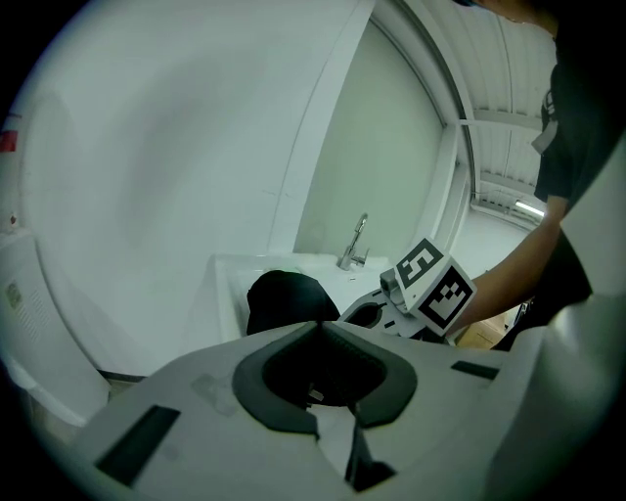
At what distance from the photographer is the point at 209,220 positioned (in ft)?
1.158

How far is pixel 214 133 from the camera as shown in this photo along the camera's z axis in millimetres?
273

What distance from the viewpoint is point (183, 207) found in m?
0.303

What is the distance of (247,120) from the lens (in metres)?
0.299

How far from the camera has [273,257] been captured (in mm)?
483

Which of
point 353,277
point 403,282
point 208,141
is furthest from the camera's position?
point 353,277

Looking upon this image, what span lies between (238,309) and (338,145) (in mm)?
758

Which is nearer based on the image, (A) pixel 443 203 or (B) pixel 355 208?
(B) pixel 355 208

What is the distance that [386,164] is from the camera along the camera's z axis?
834 mm

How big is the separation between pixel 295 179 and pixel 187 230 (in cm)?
35.0

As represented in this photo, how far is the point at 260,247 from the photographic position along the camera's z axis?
463 millimetres

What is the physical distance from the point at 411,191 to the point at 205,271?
1.509m

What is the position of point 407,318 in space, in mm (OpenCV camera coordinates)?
(107, 80, 145)

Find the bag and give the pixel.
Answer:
[285,298]

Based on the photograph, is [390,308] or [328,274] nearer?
[390,308]

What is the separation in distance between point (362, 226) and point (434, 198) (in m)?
1.536

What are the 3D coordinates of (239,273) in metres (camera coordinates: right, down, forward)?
(-0.213, 0.069, 0.390)

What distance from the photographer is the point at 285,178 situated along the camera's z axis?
420 millimetres
